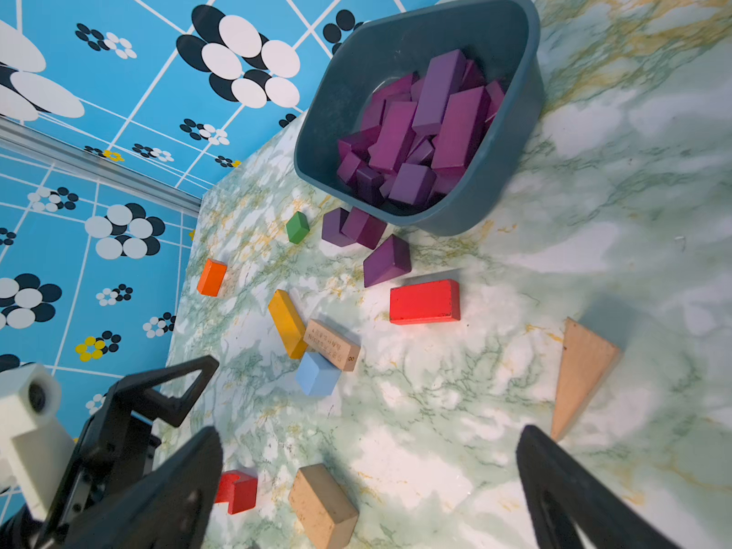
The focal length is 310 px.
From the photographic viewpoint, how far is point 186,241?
0.779 m

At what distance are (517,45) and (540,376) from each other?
0.719 ft

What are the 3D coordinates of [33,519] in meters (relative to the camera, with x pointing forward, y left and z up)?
(0.196, 0.213, -0.146)

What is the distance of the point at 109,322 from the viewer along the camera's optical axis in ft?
2.113

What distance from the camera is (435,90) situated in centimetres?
25.2

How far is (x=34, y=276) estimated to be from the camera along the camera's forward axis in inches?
22.40

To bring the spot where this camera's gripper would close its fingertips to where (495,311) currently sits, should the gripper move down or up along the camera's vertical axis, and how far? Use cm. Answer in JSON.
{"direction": "up", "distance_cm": 2.4}

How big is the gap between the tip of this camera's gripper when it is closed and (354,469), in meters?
0.211

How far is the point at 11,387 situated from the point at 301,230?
0.916ft

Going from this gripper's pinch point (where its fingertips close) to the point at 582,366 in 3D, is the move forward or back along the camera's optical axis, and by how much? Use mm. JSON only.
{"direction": "forward", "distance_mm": 67}

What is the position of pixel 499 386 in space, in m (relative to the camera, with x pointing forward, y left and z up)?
(0.214, -0.092, -0.072)

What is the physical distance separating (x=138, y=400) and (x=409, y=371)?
0.246 m

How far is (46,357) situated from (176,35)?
1.925 ft

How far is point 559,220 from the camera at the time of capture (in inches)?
8.42

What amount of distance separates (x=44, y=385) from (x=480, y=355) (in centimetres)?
30.0

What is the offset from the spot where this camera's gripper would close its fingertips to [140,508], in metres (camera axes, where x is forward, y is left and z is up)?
(-0.030, 0.048, 0.002)

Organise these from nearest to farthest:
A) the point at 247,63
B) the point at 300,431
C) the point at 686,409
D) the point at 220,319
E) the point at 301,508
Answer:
the point at 686,409 → the point at 301,508 → the point at 300,431 → the point at 247,63 → the point at 220,319

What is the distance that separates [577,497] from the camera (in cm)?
6.8

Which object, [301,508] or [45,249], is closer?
[301,508]

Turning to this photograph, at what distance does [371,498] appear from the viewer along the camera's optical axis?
0.847 feet

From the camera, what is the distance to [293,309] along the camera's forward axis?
0.380 metres

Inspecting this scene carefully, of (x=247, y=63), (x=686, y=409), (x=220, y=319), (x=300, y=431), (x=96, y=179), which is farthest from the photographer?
(x=96, y=179)

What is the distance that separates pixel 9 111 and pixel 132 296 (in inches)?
14.57

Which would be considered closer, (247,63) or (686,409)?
(686,409)

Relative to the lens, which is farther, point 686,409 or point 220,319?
point 220,319

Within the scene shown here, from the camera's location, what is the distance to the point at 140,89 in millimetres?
491

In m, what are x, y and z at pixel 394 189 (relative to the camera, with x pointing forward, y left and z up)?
(0.259, -0.024, 0.068)
